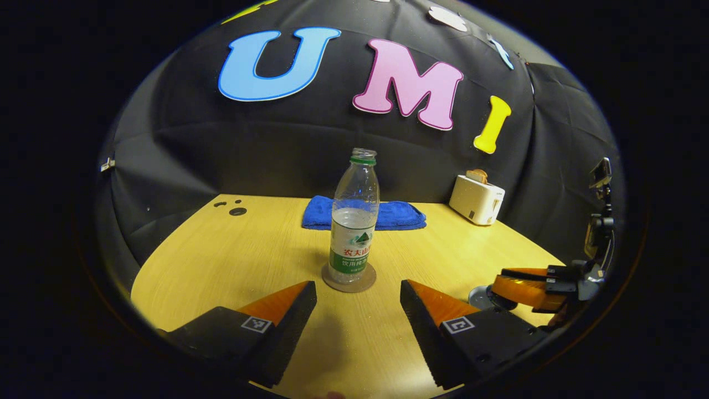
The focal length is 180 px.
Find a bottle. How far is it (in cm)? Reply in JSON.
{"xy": [355, 204], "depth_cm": 21.4}
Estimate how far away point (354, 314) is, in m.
0.217
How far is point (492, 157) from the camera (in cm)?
57.0
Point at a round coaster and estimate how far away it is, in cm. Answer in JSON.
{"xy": [365, 281], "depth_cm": 28.3}
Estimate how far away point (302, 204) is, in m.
0.536
